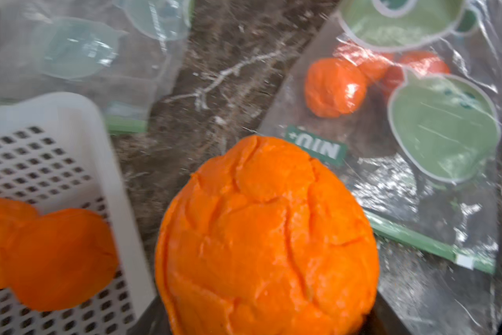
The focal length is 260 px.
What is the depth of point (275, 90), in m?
0.35
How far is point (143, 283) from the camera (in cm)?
15.8
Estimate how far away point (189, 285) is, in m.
0.07
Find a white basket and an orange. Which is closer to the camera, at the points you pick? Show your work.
White basket: at (16, 110), depth: about 20.2 cm
Orange: at (268, 252), depth: about 6.6 cm
Comparison: 6.6 < 20.2
Closer to the camera: orange
